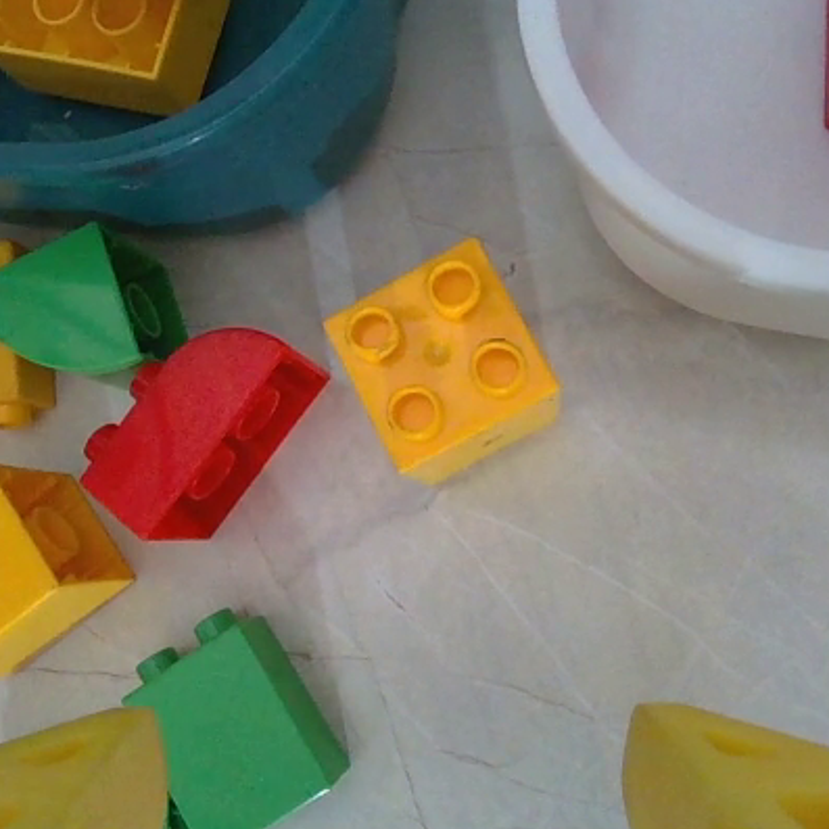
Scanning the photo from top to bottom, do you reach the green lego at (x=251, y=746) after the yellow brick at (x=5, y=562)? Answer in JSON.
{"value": "yes"}

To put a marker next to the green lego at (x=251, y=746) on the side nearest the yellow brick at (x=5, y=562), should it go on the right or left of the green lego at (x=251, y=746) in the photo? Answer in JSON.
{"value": "left"}

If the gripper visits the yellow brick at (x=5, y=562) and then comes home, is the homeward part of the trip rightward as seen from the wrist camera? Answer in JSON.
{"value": "yes"}

